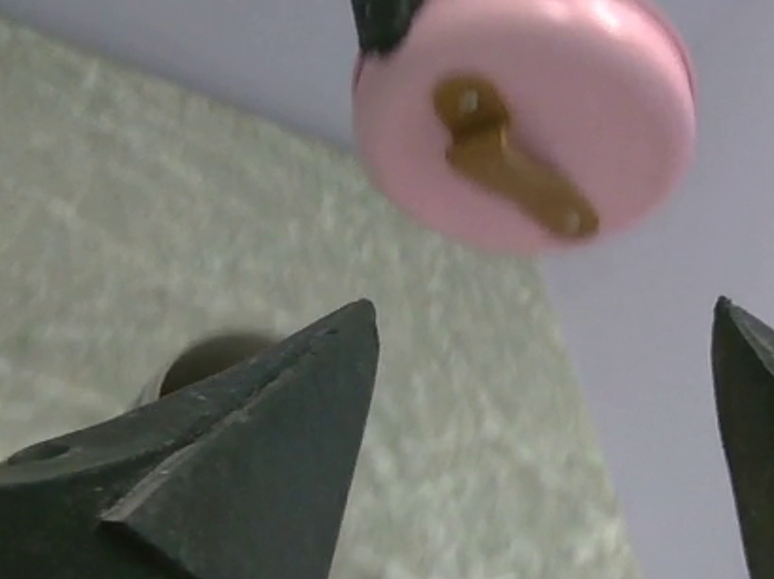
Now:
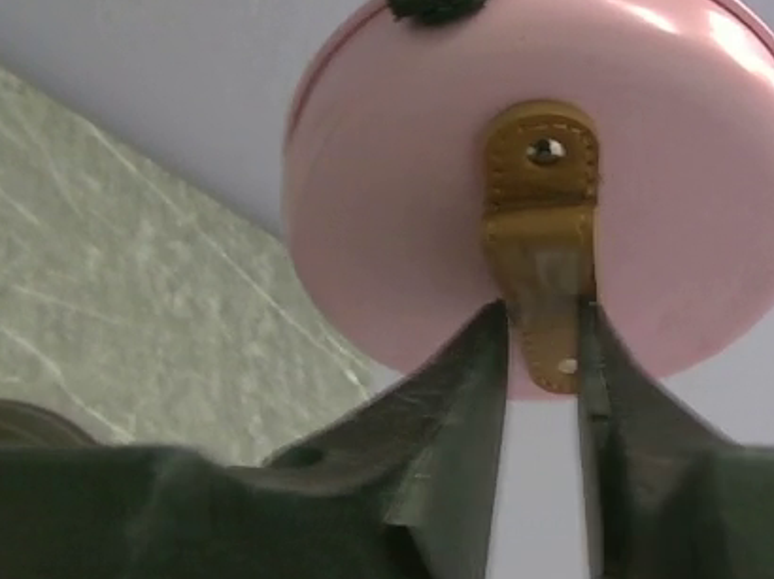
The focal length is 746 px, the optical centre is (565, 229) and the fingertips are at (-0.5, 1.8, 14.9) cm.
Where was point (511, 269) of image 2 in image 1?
[482, 174]
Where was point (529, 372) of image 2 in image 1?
[547, 230]
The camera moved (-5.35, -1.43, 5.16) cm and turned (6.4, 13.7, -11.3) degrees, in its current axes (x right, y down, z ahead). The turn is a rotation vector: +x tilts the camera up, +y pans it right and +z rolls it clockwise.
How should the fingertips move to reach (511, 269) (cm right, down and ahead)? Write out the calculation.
Same point in image 1: (482, 174)
Lens distortion: small
Corrected for the turn = (482, 174) rotated by (-6.4, -13.7, 11.3) degrees = (299, 222)
Disparity in x = 299 - 511 = -212 px
Pixels from centre = 299 - 565 = -266 px
Depth = (focal length * move right - pixels from centre * move ahead) / disparity = (746 * (-5.35) - (-266) * 5.16) / (-212) = (-3991.1 - (-1372.56)) / (-212) = -2618.54 / (-212) = 12.4 cm
Right of the camera = (x - centre x) * depth / focal length = (511 - 565) * 12.4 / 746 = -0.9 cm
Down from the camera = (y - centre y) * depth / focal length = (269 - 229) * 12.4 / 746 = 0.7 cm
Offset = (right, down, depth) - fingertips = (-0.9, 0.7, 12.4) - (-0.5, 1.8, 14.9) = (-0.4, -1.1, -2.5) cm
Between the fingers? no
